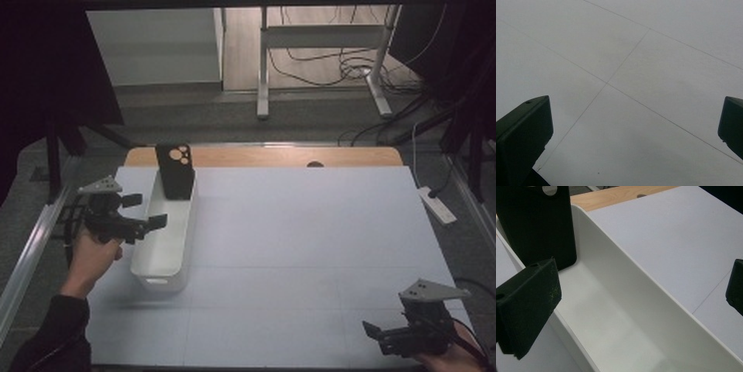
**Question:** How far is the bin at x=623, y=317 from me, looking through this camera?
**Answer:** 23.9 cm.

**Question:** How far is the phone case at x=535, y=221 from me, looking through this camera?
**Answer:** 20.0 cm.

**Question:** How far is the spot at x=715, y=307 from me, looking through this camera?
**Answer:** 28.1 cm.

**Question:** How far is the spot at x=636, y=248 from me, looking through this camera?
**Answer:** 33.5 cm.

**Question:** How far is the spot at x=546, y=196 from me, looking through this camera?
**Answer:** 19.4 cm.

